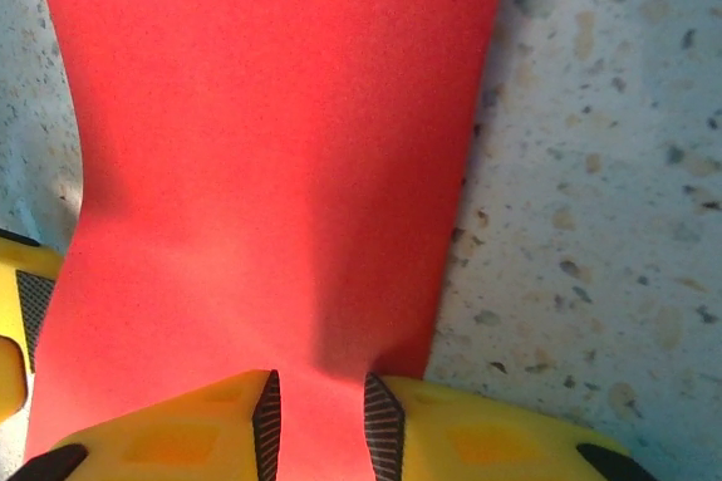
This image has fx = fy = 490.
How far forward of the tool tip is the red sheet at (274,60), along the tool axis, in centimeters? Answer: 1.2 centimetres from the fingertips.
Relative to the gripper's current aim, how far over and up or down is the red sheet at (274,60), in centimeters? Answer: The move is 0.9 centimetres to the left and 5.9 centimetres up.
